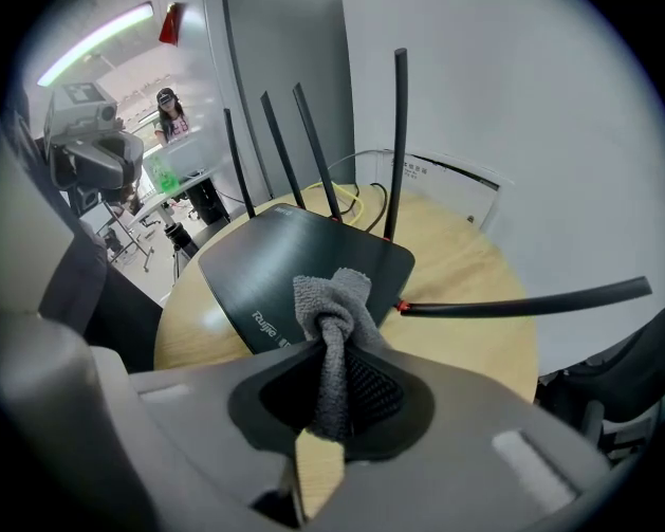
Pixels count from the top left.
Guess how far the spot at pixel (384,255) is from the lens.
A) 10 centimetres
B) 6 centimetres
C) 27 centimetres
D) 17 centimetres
D
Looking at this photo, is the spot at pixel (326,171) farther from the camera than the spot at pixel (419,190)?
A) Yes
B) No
B
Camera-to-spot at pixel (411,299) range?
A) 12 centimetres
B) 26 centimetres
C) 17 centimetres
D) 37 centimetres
C
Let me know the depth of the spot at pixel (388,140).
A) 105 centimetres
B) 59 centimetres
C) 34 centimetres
C
